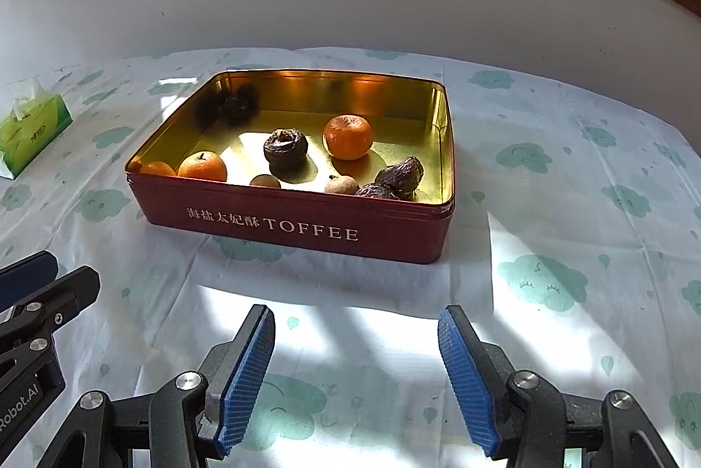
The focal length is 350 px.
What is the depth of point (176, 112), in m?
0.272
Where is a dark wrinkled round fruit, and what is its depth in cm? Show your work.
Location: (287, 145)
Edges: (264, 151), (307, 148)
Span in pixels = sqrt((307 - 264)^2 + (151 - 148)^2) = 43 px
Real span: about 3.6 cm
Depth = focal length * real span / span in pixels = 350 * 3.6 / 43 = 29.3 cm
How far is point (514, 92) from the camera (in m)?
0.408
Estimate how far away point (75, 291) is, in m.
0.121
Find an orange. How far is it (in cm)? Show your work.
Location: (346, 135)
Edges: (324, 137), (373, 137)
Span in pixels = 373 - 324 = 49 px
Real span: about 4.1 cm
Depth = focal length * real span / span in pixels = 350 * 4.1 / 49 = 29.3 cm
